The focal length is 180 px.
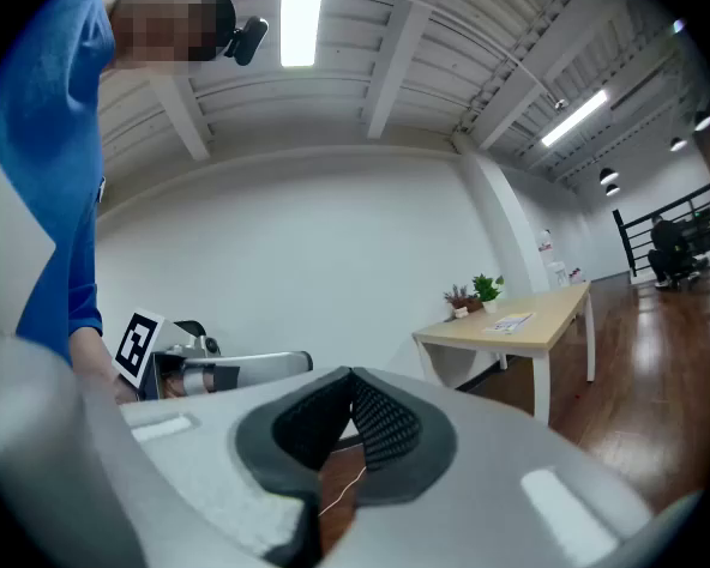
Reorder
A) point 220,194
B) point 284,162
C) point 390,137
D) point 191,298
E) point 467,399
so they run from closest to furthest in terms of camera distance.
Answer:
point 467,399, point 191,298, point 220,194, point 284,162, point 390,137

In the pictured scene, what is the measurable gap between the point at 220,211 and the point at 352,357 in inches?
64.85

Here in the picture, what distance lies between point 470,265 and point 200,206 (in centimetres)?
268.3

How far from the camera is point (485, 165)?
1.756 metres

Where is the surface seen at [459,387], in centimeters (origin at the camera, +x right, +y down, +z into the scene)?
(97.1, 96.9, 141.0)

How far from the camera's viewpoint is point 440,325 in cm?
133.3

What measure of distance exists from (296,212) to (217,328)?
1.115m

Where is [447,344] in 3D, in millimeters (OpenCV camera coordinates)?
(560, 369, 993)

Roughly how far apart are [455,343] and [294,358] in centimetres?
103.4

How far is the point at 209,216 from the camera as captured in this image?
4.092 feet

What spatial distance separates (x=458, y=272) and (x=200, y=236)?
2374 millimetres

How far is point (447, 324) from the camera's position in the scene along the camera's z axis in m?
1.312

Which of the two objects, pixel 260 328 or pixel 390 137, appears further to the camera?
pixel 390 137

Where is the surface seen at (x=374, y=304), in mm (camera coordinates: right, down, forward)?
(155, 165, 1400)

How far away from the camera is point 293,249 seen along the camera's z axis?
1349mm

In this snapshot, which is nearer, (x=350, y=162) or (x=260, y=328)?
(x=260, y=328)

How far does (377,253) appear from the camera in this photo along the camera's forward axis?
4.861ft

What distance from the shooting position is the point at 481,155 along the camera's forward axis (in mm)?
1803

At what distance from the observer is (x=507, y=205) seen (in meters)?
1.680

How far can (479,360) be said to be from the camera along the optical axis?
149.8cm

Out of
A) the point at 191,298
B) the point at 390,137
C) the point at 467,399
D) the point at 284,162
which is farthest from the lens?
the point at 390,137

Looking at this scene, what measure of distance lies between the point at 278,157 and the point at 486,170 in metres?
2.433

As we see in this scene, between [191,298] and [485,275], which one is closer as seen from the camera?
[191,298]
